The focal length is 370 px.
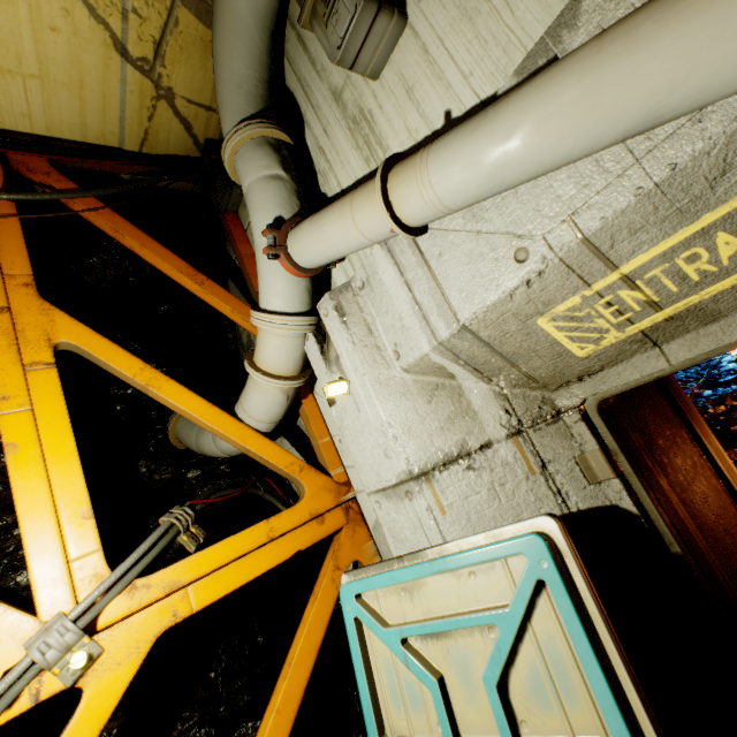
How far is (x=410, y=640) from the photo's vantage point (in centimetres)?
229

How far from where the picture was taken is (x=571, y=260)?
5.73ft

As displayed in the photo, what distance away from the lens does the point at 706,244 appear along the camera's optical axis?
5.04 feet

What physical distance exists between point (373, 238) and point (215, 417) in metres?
2.31

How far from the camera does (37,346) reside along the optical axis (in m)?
3.04

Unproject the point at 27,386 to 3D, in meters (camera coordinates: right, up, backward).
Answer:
(-2.68, -0.14, -2.89)

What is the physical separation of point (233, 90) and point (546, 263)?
118 inches

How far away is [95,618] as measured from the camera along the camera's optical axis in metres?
2.53

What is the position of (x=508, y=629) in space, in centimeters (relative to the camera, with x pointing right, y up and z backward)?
(72, -135, -191)

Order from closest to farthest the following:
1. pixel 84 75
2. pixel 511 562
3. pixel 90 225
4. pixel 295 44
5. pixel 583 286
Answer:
1. pixel 583 286
2. pixel 511 562
3. pixel 295 44
4. pixel 84 75
5. pixel 90 225

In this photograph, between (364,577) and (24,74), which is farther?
(24,74)

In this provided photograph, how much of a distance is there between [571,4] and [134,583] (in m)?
4.19

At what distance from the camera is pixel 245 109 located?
3115mm

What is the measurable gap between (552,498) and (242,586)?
384cm

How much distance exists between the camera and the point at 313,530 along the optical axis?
140 inches

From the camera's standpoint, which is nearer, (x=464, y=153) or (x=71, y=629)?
(x=464, y=153)

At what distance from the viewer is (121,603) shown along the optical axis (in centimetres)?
263

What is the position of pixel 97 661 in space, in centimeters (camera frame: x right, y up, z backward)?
(-180, -195, -245)

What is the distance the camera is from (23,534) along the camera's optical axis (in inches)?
99.5

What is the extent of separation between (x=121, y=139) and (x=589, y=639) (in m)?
6.04

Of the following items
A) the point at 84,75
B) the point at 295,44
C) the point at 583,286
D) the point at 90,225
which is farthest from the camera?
the point at 90,225

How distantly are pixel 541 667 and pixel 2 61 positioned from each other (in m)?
6.04

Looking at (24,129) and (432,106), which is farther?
(24,129)
